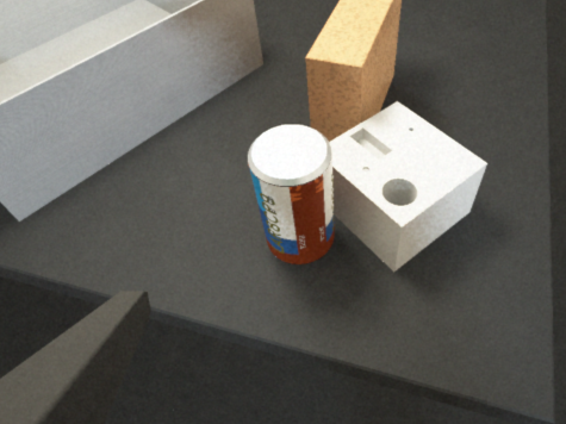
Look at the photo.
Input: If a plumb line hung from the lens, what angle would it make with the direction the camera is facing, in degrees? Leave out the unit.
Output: 37
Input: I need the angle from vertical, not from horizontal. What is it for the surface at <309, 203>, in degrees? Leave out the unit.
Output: 0
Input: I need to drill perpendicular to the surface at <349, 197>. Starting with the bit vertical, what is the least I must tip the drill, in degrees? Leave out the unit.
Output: 90
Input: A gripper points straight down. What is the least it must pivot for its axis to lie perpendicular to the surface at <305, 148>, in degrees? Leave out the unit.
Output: 0
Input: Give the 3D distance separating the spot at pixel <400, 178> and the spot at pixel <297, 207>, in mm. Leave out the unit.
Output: 100
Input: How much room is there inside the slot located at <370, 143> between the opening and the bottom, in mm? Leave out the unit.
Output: 13
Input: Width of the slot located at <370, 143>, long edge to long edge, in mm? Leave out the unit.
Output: 18
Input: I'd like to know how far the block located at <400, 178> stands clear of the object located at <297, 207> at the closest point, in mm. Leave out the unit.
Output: 10
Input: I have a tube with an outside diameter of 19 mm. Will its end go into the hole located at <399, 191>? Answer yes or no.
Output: Yes
